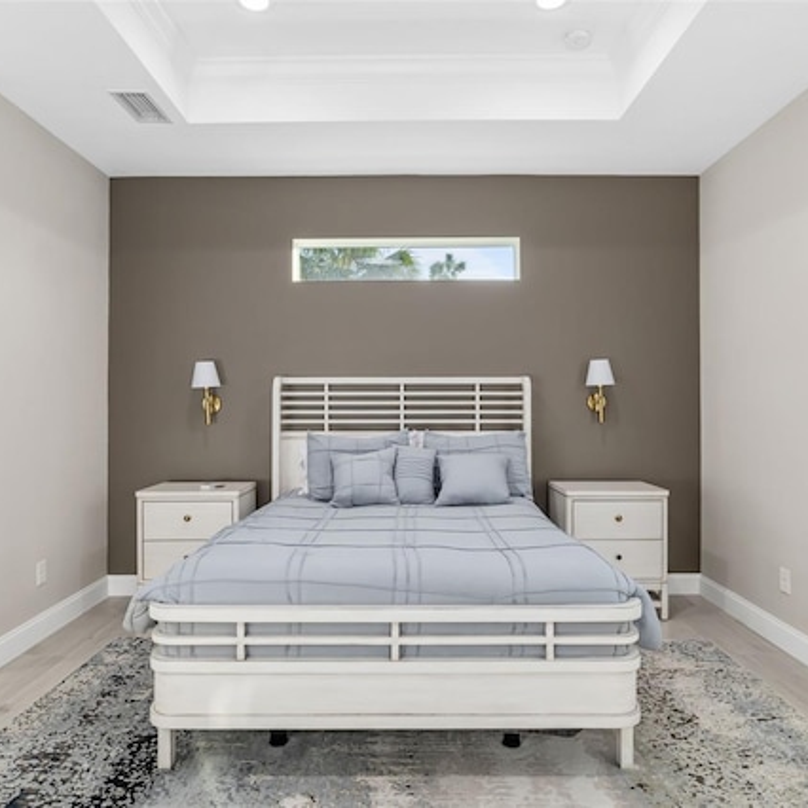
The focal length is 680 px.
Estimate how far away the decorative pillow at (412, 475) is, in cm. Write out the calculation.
Edges: (415, 446), (415, 504)
Actual span ≈ 33.6 cm
Apparent span = 504 − 446 = 58 px
Depth = focal length × actual span ÷ apparent span = 680 × 33.6 ÷ 58 = 393.9 cm
